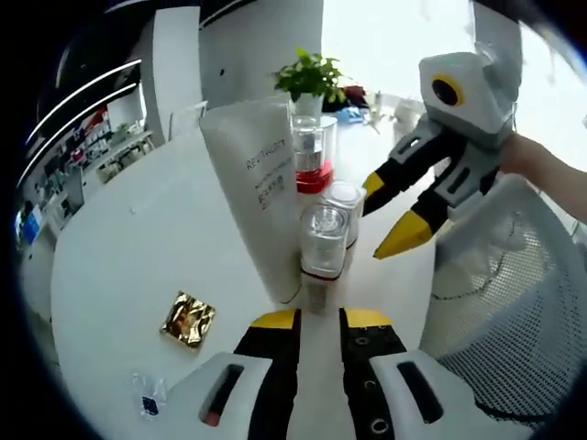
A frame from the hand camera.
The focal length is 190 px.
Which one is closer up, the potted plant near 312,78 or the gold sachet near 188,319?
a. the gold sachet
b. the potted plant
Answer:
a
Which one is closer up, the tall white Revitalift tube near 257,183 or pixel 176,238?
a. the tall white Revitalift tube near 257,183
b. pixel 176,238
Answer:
a
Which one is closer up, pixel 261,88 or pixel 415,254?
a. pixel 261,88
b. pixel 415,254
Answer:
b
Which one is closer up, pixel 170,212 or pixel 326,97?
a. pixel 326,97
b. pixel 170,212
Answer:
b
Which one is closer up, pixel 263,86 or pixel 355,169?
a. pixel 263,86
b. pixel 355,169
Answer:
b
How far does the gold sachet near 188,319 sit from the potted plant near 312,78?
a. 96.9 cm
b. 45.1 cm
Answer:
a
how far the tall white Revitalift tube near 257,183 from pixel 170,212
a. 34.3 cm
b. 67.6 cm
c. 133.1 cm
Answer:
a
